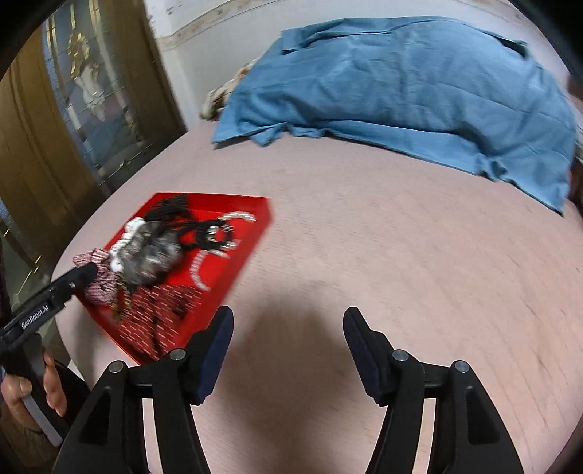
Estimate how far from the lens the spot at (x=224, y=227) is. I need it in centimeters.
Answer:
I'd estimate 28.3 centimeters.
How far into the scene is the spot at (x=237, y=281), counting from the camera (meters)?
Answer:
Close to 0.239 meters.
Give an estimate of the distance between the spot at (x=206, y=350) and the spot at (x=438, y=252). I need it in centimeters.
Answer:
Best guess: 25.4 centimeters.
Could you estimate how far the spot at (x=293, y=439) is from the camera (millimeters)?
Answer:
The depth is 125 millimeters.
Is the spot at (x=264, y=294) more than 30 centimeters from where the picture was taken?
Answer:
no
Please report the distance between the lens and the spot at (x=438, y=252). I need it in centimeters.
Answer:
21.9 centimeters or so.
